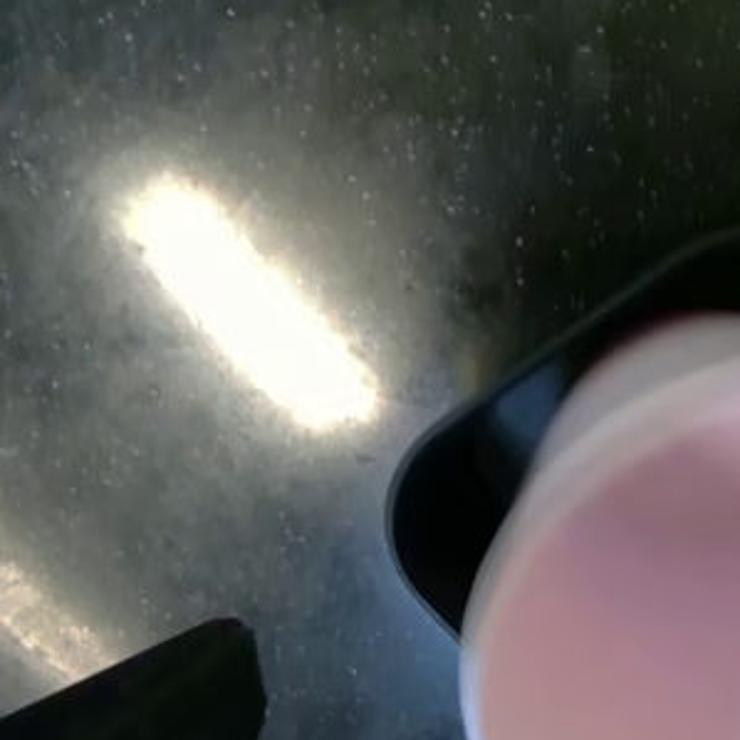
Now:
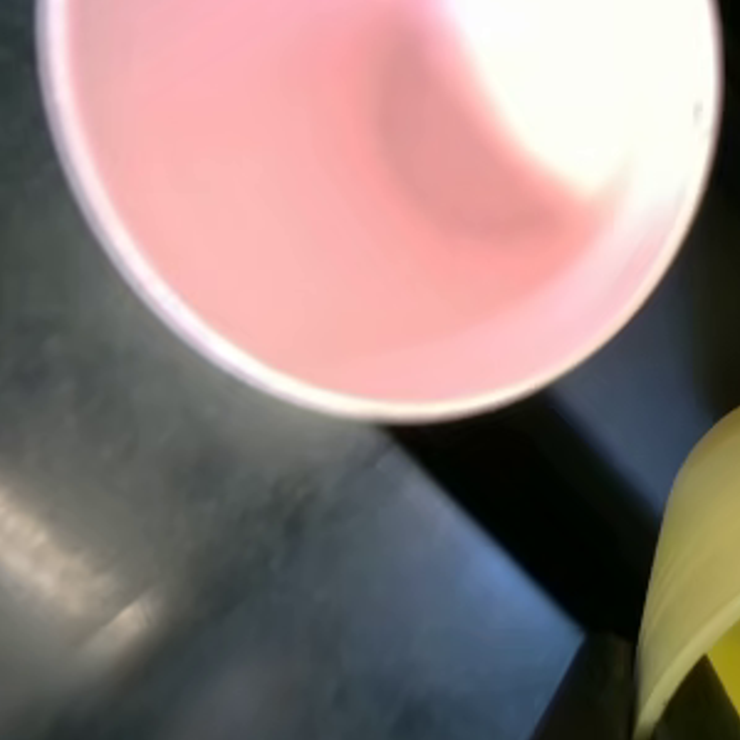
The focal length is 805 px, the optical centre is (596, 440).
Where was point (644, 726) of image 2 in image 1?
on the gripper
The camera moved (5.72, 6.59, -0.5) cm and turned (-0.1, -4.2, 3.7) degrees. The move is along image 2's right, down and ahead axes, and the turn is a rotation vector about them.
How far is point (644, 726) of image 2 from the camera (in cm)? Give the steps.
Same point in image 1: it moves with the camera, so can't triangulate
Depth ≈ 7.5 cm
